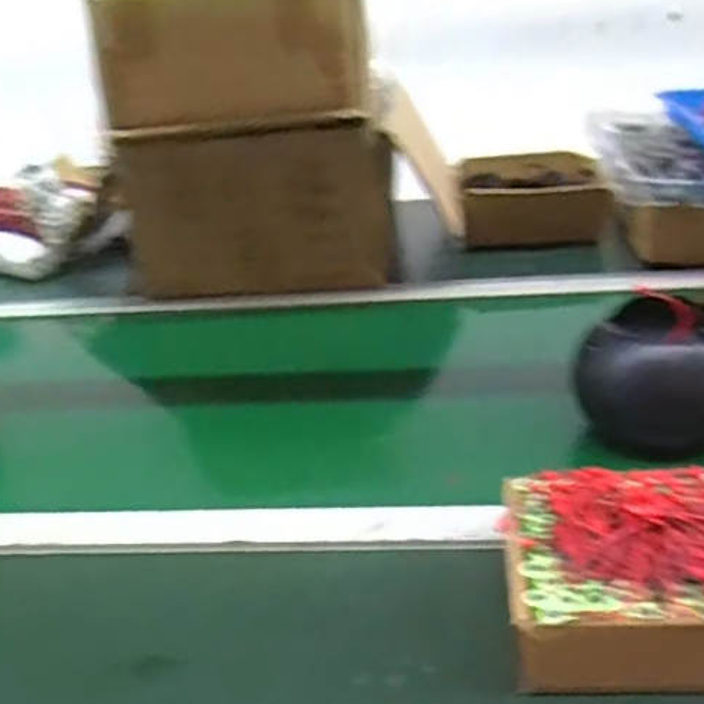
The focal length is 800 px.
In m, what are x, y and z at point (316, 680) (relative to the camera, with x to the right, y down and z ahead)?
(-0.020, 0.185, 0.429)

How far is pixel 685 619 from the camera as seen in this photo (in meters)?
0.376

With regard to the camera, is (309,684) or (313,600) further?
(313,600)

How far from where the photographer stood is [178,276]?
98.9 cm

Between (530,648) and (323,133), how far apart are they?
646mm

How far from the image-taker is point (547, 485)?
47.4 cm

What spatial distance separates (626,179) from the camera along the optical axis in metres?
0.962

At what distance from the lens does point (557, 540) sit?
0.431 meters

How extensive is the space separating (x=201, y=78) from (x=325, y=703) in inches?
26.90

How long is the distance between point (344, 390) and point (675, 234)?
0.419 m

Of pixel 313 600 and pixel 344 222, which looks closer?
pixel 313 600

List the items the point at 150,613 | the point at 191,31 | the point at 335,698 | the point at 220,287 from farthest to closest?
the point at 220,287, the point at 191,31, the point at 150,613, the point at 335,698

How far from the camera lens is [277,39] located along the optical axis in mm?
877

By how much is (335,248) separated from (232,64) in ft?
0.679

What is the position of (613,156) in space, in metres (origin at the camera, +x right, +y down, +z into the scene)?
(0.319, -0.228, 1.030)

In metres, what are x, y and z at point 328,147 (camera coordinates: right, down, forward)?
(-0.024, -0.206, 0.908)

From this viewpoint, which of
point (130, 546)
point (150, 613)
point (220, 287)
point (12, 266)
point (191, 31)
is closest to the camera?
point (150, 613)

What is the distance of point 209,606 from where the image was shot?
489mm

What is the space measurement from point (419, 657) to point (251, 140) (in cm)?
63.6

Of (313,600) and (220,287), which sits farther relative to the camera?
(220,287)

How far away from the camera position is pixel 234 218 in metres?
0.955

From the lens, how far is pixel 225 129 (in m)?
0.917

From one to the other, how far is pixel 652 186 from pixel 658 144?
184 mm
